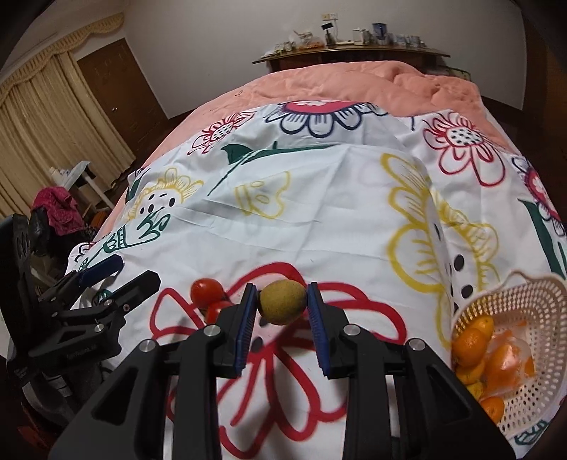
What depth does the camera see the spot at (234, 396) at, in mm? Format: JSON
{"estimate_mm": 116}
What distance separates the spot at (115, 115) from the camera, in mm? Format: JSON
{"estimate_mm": 2177}
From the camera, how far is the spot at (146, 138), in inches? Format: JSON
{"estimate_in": 111.6}
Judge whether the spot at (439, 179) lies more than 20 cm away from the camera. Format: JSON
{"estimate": true}
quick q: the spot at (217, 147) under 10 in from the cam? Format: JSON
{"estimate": false}
